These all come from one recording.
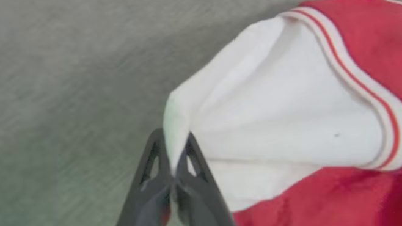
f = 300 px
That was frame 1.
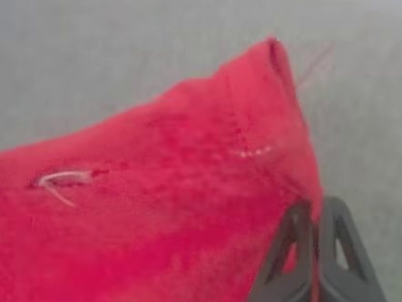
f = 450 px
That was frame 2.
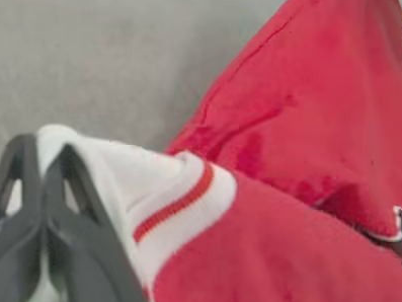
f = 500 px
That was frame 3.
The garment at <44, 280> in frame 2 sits 172 millimeters from the camera.
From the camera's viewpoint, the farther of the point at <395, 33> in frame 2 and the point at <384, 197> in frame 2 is the point at <395, 33> in frame 2.
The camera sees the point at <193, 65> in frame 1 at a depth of 180 millimeters.
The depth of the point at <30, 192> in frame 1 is 133 millimeters.
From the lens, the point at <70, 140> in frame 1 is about 144 millimeters away.
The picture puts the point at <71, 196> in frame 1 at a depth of 141 millimeters.
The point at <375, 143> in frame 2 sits 205 millimeters from the camera.
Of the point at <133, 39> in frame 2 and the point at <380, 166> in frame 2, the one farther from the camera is the point at <133, 39> in frame 2.
